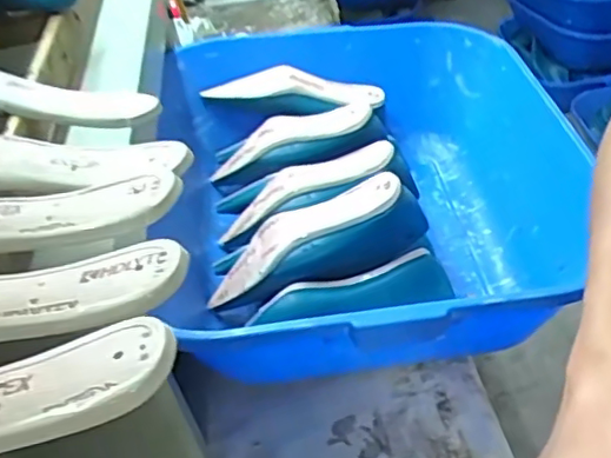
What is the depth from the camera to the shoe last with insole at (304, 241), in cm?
73.6
